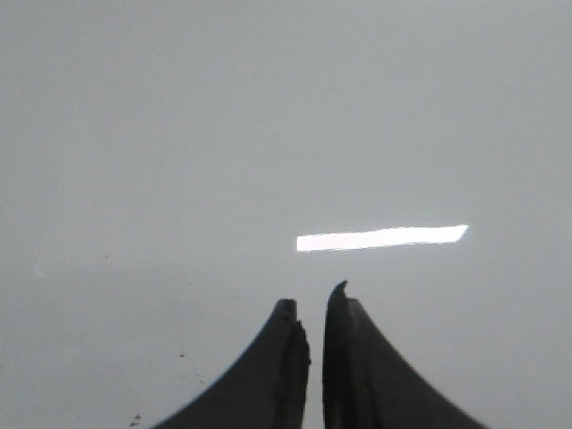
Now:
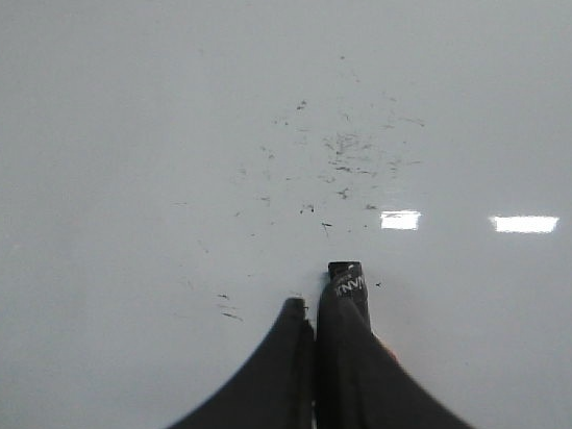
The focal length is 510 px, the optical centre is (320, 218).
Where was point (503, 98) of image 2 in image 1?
hidden
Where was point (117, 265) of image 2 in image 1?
out of view
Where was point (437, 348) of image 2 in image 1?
out of view
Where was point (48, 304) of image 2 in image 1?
out of view
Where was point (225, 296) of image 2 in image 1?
out of view
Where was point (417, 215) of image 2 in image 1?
out of view
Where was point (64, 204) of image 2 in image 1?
out of view
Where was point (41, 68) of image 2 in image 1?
out of view
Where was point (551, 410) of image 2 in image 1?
out of view
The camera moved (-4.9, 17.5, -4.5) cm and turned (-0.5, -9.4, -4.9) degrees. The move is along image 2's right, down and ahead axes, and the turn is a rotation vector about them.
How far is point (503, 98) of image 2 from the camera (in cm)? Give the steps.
In image 1: hidden, so can't triangulate
Depth by eye ~ 33.3 cm
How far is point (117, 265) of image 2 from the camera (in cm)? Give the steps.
In image 1: out of view, so can't triangulate
Depth by eye ~ 33.8 cm
